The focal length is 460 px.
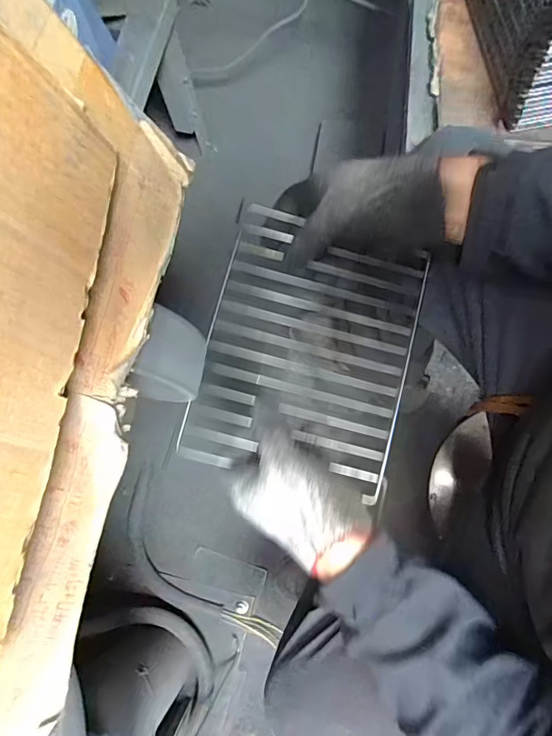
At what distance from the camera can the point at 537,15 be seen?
48.5cm

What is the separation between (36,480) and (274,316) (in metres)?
0.272

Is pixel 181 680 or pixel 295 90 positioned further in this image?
pixel 295 90

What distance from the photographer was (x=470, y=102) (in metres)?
0.592

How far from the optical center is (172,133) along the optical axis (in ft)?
3.464

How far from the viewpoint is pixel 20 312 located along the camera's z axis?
0.210 metres

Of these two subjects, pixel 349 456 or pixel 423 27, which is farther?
pixel 423 27

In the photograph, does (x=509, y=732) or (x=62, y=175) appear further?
(x=509, y=732)

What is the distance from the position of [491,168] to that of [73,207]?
1.047ft

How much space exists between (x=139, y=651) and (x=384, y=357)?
70.1 centimetres

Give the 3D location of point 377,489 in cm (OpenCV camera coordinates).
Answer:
(9.1, 10.9, 39.9)

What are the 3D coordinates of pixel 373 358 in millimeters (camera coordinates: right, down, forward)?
(92, -8, 429)

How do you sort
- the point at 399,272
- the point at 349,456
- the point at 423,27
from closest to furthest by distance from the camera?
the point at 349,456, the point at 399,272, the point at 423,27

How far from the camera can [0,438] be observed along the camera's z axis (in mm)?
196

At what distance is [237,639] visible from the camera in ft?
2.770

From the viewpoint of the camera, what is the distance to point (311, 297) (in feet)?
1.446

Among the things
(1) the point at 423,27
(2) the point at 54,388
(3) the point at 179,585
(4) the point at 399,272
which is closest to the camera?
(2) the point at 54,388

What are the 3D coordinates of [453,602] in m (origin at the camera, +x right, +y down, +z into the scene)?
(0.129, 0.171, 0.316)

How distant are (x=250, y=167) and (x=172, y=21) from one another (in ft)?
1.136

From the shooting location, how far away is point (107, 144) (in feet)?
0.898

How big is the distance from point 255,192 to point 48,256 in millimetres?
1048

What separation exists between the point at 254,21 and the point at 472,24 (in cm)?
78.1

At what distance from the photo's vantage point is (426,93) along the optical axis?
0.612m
